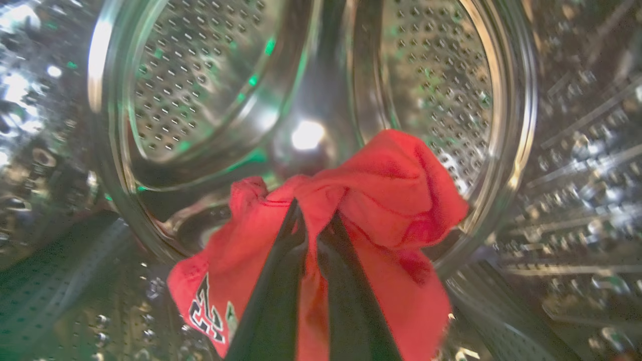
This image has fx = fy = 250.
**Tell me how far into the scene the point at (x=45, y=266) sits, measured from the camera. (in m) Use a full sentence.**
The point at (x=45, y=266) is at a depth of 0.170 m.

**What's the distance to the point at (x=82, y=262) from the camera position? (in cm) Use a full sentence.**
Seen from the camera, the point at (x=82, y=262) lies at a depth of 19.5 cm.

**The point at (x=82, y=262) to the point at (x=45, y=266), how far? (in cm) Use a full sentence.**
The segment joining the point at (x=82, y=262) and the point at (x=45, y=266) has a length of 2.6 cm.

